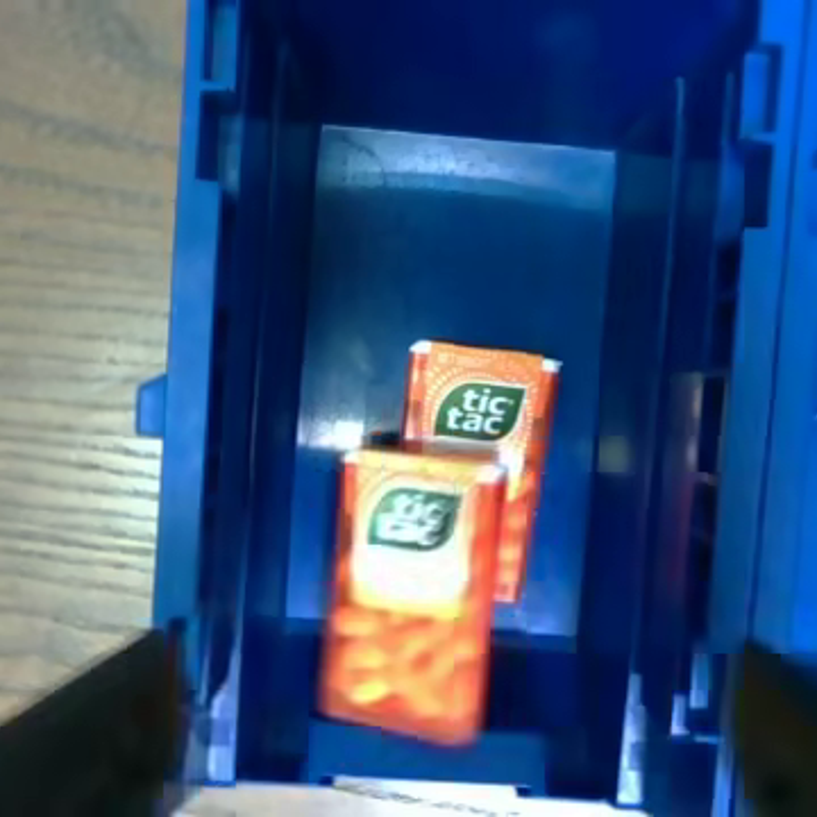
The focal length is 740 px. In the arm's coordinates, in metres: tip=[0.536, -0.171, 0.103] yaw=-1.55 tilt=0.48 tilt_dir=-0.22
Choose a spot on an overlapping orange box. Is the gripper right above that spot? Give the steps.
Overlapping orange box: at (405, 595)
Going straight down, the gripper lands at: (422, 581)
Error right in the picture ≈ -0.003 m
Error up in the picture ≈ -0.003 m
Picture right, in the arm's axes = (cos(yaw), sin(yaw)) = (cos(-1.55), sin(-1.55)) = (0.021, -1.000)
Picture up, in the arm's axes = (-sin(yaw), cos(yaw)) = (1.000, 0.021)
Move = error right · picture right + error up · picture up = -0.003 · (0.021, -1.000) + (-0.003) · (1.000, 0.021) = (-0.003, 0.003) m
Target = tip + move = (0.536, -0.171) + (-0.003, 0.003) = (0.533, -0.168) m
Distance to move = √((-0.003)² + 0.003²) = 0.004 m
Lined up (within 0.02 m)? 0.004 < 0.02, so yes
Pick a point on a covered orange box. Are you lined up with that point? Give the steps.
Covered orange box: at (489, 409)
Going straight down, the gripper lands at: (422, 581)
Error right in the picture ≈ 0.016 m
Error up in the picture ≈ 0.037 m
Picture right, in the arm's axes = (cos(yaw), sin(yaw)) = (cos(-1.55), sin(-1.55)) = (0.021, -1.000)
Picture up, in the arm's axes = (-sin(yaw), cos(yaw)) = (1.000, 0.021)
Move = error right · picture right + error up · picture up = 0.016 · (0.021, -1.000) + 0.037 · (1.000, 0.021) = (0.037, -0.015) m
Target = tip + move = (0.536, -0.171) + (0.037, -0.015) = (0.573, -0.186) m
Distance to move = √(0.037² + (-0.015)²) = 0.040 m
Lined up (within 0.02 m)? 0.040 ≥ 0.02, so no
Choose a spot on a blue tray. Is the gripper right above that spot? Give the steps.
Blue tray: at (207, 341)
Going straight down, the gripper lands at: (422, 581)
Error right in the picture ≈ -0.034 m
Error up in the picture ≈ 0.046 m
Picture right, in the arm's axes = (cos(yaw), sin(yaw)) = (cos(-1.55), sin(-1.55)) = (0.021, -1.000)
Picture up, in the arm's axes = (-sin(yaw), cos(yaw)) = (1.000, 0.021)
Move = error right · picture right + error up · picture up = -0.034 · (0.021, -1.000) + 0.046 · (1.000, 0.021) = (0.045, 0.035) m
Target = tip + move = (0.536, -0.171) + (0.045, 0.035) = (0.581, -0.136) m
Distance to move = √(0.045² + 0.035²) = 0.057 m
Lined up (within 0.02 m)? 0.057 ≥ 0.02, so no
